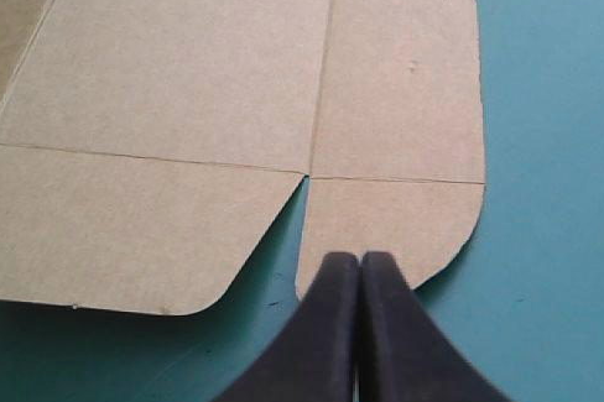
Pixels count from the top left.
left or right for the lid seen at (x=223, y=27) The answer is left.
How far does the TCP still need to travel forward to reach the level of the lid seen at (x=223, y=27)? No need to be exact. That'd be 31 cm.
